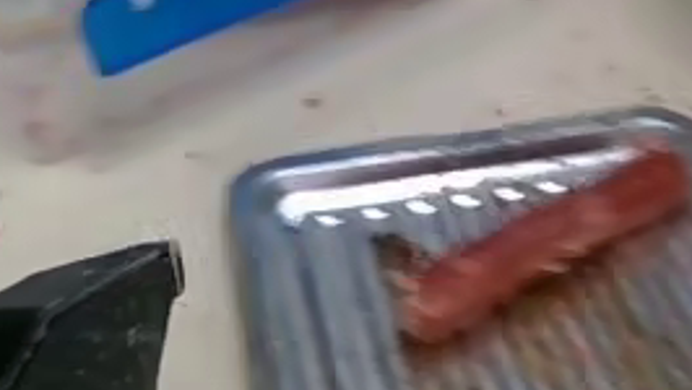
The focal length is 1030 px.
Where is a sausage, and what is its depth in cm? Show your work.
Pixel: (542, 245)
Edge pixels: (526, 215), (558, 271)
Apparent size = √((558 − 526)² + (271 − 215)²) = 64 px
True size ≈ 1.6 cm
Distance from the camera = focal length × true size / apparent size = 1030 × 1.6 / 64 = 25.8 cm
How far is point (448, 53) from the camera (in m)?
0.362
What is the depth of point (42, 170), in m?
0.299
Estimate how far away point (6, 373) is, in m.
0.069
